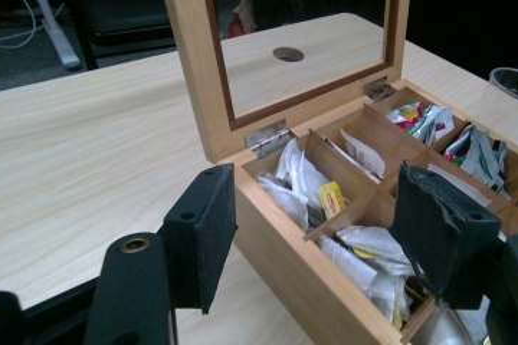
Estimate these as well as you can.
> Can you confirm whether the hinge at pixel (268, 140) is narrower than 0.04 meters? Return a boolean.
True
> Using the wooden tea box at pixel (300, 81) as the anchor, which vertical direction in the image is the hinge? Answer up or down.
Down.
